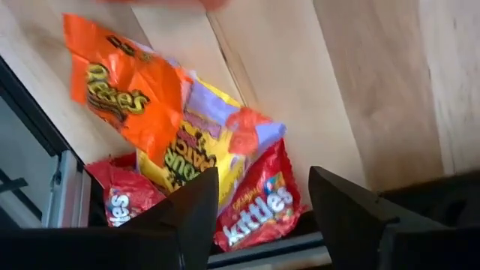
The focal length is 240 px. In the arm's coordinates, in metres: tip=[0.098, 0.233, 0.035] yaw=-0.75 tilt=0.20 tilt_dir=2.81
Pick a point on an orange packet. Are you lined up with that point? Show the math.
Orange packet: at (127, 83)
Where the gripper would land: (273, 146)
Gap right in the picture ~ -0.074 m
Gap up in the picture ~ 0.034 m
Picture right, in the arm's axes = (cos(yaw), sin(yaw)) = (cos(-0.75), sin(-0.75)) = (0.732, -0.682)
Picture up, in the arm's axes = (-sin(yaw), cos(yaw)) = (0.682, 0.732)
Move = gap right * picture right + gap up * picture up = -0.074 * (0.732, -0.682) + 0.034 * (0.682, 0.732) = (-0.031, 0.075) m
Target = tip + move = (0.098, 0.233) + (-0.031, 0.075) = (0.067, 0.308) m
Length of the move = sqrt((-0.031)**2 + 0.075**2) = 0.081 m
Lined up (within 0.02 m)? 0.081 >= 0.02, so no
